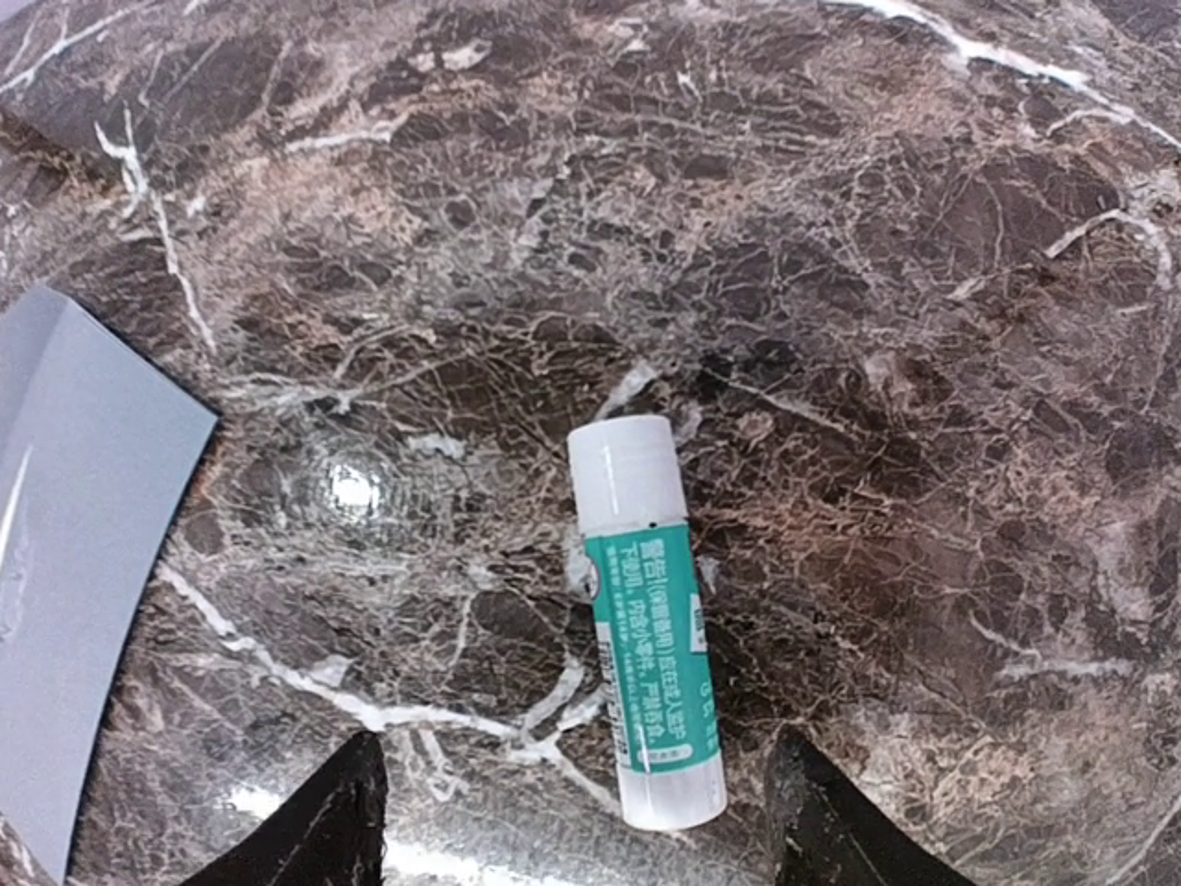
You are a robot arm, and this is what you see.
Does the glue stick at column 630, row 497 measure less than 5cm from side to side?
yes
